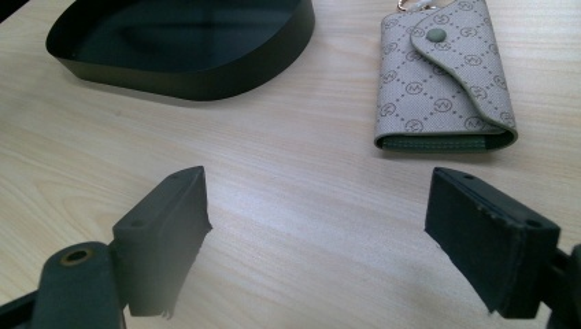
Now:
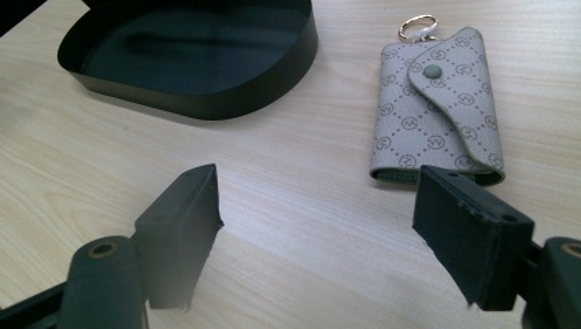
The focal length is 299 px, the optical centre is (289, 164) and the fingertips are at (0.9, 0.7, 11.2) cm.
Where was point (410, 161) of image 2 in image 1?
[417, 125]
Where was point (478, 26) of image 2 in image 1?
out of view
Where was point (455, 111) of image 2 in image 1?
[462, 72]
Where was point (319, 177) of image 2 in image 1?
[321, 150]
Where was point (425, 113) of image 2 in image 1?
[430, 77]
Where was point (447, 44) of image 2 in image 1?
[450, 9]
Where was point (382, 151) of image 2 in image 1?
[387, 117]
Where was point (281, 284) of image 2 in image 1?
[284, 259]
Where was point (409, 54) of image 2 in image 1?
[410, 21]
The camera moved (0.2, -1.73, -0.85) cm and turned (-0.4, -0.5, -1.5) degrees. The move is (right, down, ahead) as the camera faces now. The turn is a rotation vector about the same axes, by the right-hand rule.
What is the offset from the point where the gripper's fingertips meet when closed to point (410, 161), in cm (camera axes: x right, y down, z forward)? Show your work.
In image 1: (417, 125)
Lens distortion: small
Corrected for the turn = (417, 125) rotated by (0.4, 0.5, 1.5) degrees = (421, 126)
Parallax in y = 126 - 161 = -35 px
Pixels from centre = 126 - 164 = -38 px
Depth = (focal length · move down - pixels from centre · move ahead) / parallax = (299 · (-1.73) - (-38) · (-0.85)) / (-35) = (-517.27 - 32.3) / (-35) = -549.57 / (-35) = 15.7 cm
Right of the camera = (x - centre x) · depth / focal length = (410 - 289) · 15.7 / 299 = 6.4 cm
Down from the camera = (y - centre y) · depth / focal length = (161 - 164) · 15.7 / 299 = -0.2 cm
From the fingertips = (right, down, depth) - fingertips = (6.4, -0.2, 15.7) - (0.9, 0.7, 11.2) = (5.5, -0.9, 4.5) cm
Would the fingertips close on that exact spot? no
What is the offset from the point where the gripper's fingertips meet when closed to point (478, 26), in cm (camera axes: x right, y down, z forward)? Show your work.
In image 1: out of view, so can't triangulate
Estimated depth ≈ 22.2 cm
Right of the camera ≈ 14.2 cm
Down from the camera ≈ -10.3 cm
From the fingertips = (right, down, depth) - fingertips = (14.2, -10.3, 22.2) - (0.9, 0.7, 11.2) = (13.3, -11.0, 11.0) cm
Would the fingertips close on that exact spot? no
